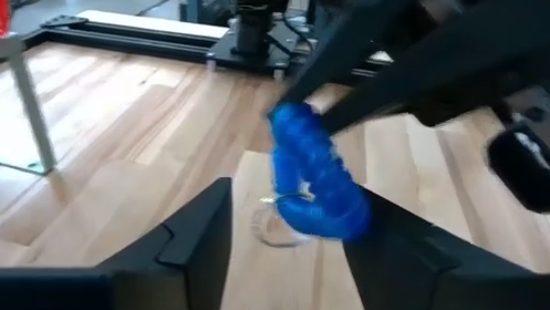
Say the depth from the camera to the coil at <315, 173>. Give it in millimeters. It's about 80 millimeters away.
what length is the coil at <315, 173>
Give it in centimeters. Somewhere around 3.4 centimeters.
